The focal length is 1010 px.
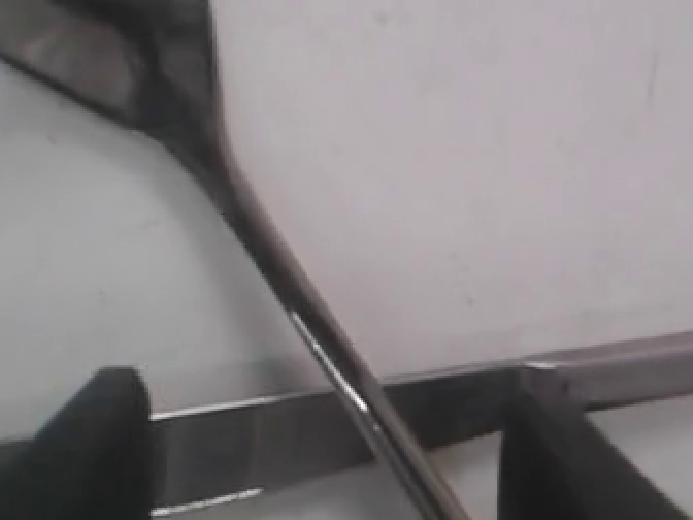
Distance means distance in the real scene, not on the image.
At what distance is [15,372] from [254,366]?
32 mm

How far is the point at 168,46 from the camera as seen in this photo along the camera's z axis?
124mm

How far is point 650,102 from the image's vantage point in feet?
0.501

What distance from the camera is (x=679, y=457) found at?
17.3cm

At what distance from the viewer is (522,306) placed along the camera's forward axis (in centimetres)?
15.6

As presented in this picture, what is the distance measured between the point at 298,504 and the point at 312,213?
4.5 centimetres

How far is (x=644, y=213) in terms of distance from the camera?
0.158 metres

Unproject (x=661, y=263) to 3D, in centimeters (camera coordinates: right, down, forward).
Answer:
(5.0, 0.0, 16.1)

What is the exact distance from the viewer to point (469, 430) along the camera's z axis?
156 mm

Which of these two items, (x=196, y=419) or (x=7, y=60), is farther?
(x=196, y=419)

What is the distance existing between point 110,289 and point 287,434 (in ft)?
0.111

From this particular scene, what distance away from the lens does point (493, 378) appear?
0.155 meters

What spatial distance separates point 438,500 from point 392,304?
32mm

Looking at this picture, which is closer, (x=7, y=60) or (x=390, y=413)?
(x=7, y=60)

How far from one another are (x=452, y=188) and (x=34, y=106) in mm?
59

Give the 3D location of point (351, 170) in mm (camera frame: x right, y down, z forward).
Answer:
(1, -13, 141)

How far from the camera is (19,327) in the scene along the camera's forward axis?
0.134 m

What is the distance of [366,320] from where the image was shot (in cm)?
14.9

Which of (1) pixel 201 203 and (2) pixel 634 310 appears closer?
(1) pixel 201 203

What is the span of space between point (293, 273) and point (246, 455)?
0.028 meters

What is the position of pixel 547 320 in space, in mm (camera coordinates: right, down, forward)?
(31, 9, 158)
